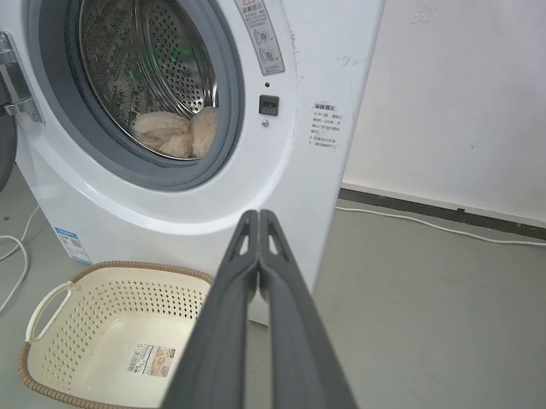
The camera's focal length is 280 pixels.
[request] is the camera less than 100cm away from pixel (454,350)
(A) Yes (B) No
[reply] A
[request] camera distance: pixel (232,166) less than pixel (506,338)?
(A) Yes (B) No
[reply] A
[request] Figure out whether pixel (402,117) or pixel (183,103) is nearer the camera.
(A) pixel (402,117) (B) pixel (183,103)
[reply] B
[request] What's the distance from my viewpoint to pixel (87,284)?
(A) 76.4cm (B) 53.6cm
[reply] B
[request] Range to pixel (83,186)?
(A) 14.4cm (B) 53.0cm (C) 101.4cm (D) 27.7cm
[reply] B
